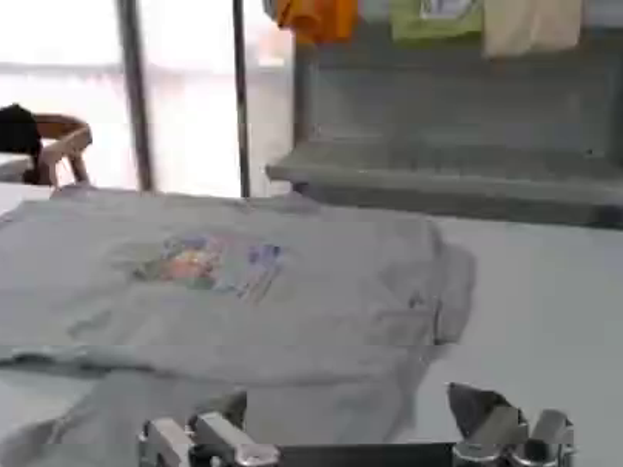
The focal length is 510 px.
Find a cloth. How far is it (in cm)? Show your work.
Position in the image: (529, 26)
Edge pixels: (483, 28), (580, 28)
Span in pixels = 580 - 483 = 97 px
True span ≈ 19.4 cm
Distance from the camera = focal length · true span / span in pixels = 510 · 19.4 / 97 = 102.0 cm
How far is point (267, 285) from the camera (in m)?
0.481
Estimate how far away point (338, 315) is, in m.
0.428
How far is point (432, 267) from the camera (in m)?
0.533
